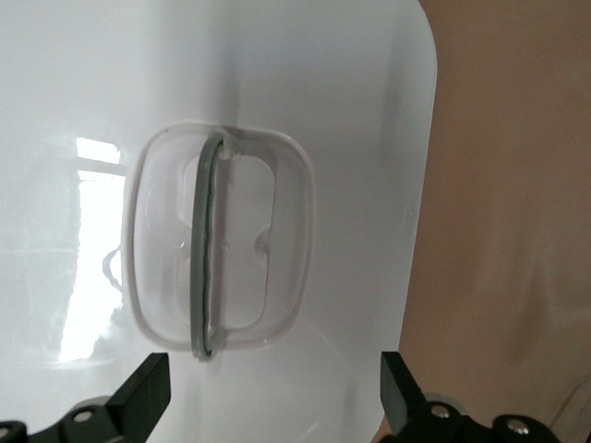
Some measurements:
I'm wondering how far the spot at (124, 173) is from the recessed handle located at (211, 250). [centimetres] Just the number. 7.6
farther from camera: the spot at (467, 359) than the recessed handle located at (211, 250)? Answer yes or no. yes
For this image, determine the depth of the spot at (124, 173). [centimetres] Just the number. 23.2
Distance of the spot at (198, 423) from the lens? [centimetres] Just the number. 27.4
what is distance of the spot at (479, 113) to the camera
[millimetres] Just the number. 312
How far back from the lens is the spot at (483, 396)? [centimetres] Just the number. 37.8
